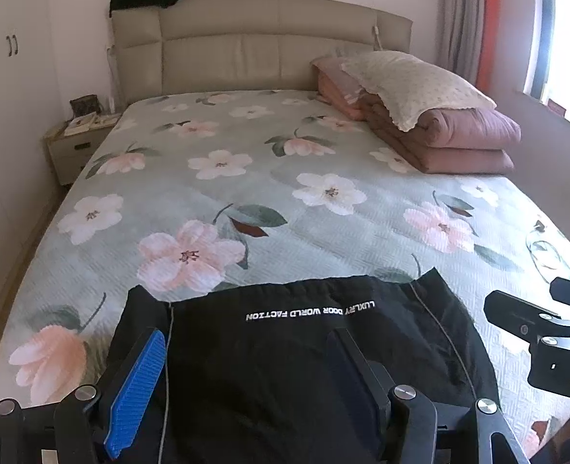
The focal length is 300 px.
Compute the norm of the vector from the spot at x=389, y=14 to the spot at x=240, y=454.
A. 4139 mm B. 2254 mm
B
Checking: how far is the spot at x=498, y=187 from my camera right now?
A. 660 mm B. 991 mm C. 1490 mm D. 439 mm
B
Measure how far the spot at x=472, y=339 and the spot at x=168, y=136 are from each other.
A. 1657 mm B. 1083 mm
B
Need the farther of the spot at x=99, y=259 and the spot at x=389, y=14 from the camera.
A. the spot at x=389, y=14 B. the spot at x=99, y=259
A
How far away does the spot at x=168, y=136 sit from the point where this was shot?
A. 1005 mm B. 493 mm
A
